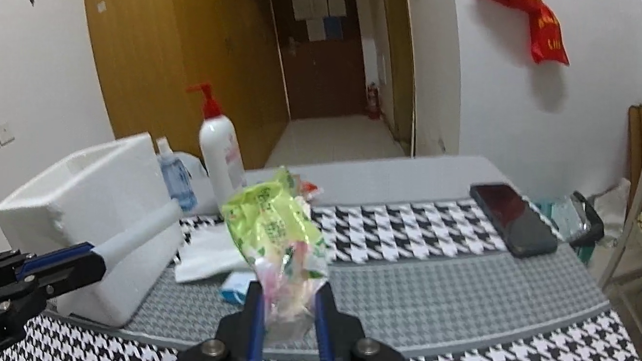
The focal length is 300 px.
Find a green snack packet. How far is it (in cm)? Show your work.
Location: (274, 232)
Edge pixels: (248, 264), (322, 233)
Span in pixels = sqrt((322 - 248)^2 + (264 - 233)^2) = 80 px
True span ≈ 3.4 cm
Depth = focal length * true span / span in pixels = 300 * 3.4 / 80 = 12.8 cm
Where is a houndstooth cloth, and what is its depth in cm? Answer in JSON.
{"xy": [435, 296], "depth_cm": 25.4}
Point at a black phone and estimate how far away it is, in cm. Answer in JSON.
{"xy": [511, 218], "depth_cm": 30.7}
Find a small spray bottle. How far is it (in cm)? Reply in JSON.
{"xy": [174, 179], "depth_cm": 46.1}
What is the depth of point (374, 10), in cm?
262.7
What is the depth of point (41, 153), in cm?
99.9
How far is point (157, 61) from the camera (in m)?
1.260
